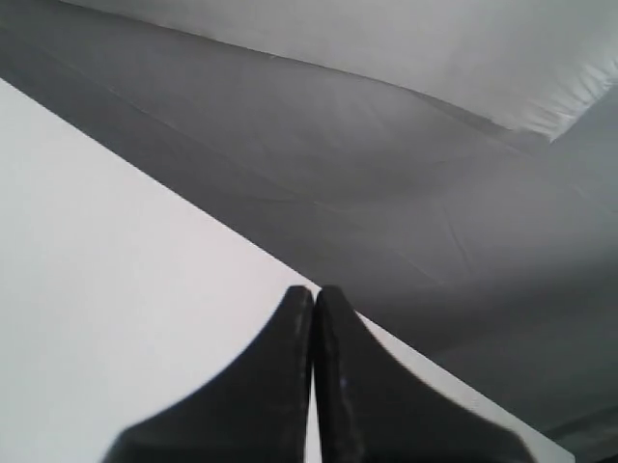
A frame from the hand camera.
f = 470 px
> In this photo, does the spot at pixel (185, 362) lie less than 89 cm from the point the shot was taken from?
Yes.
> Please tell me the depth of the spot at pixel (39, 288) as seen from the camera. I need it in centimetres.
~38.3 cm.
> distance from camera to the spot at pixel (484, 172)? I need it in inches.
~25.1 in.
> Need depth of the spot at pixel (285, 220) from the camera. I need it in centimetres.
~80.6 cm.
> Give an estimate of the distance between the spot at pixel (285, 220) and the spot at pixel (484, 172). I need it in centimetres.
~32.8 cm.
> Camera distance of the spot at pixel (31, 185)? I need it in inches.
~17.0 in.
